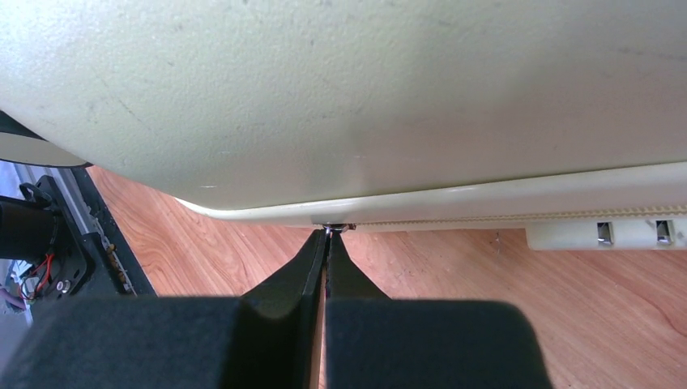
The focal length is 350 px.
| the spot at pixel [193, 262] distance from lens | 0.325 m. |
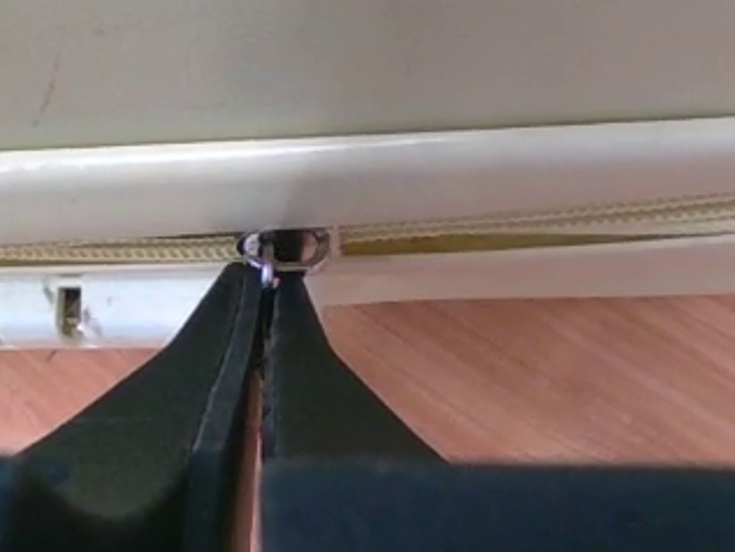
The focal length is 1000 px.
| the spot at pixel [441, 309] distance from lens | 0.262 m. |
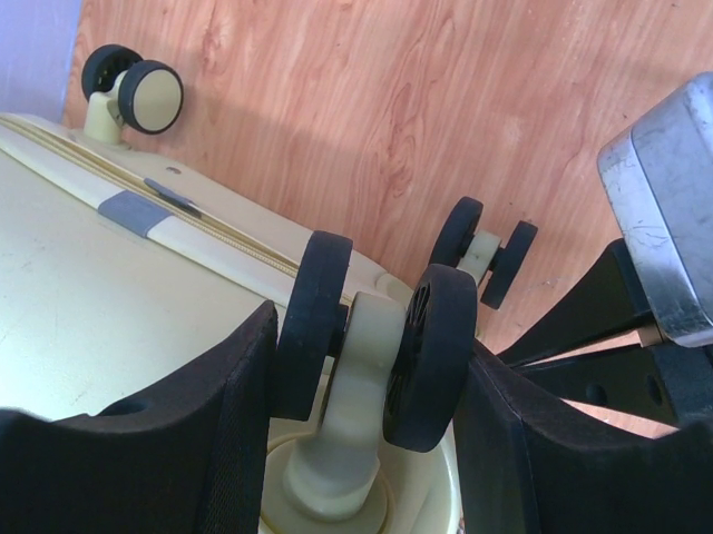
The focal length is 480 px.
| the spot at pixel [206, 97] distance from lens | 0.414 m. |
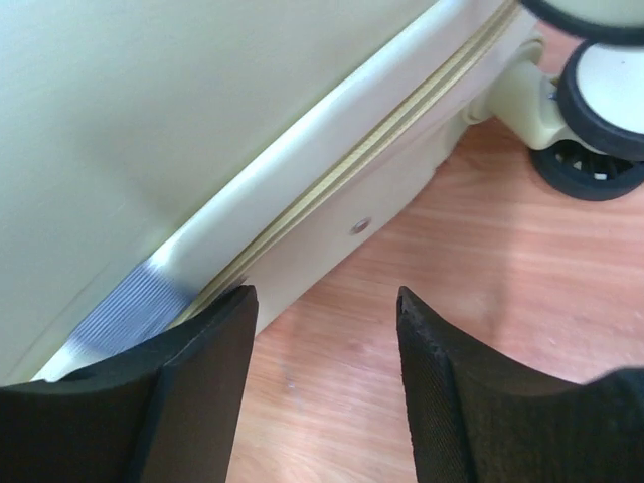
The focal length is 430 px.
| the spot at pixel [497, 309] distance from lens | 0.205 m. |
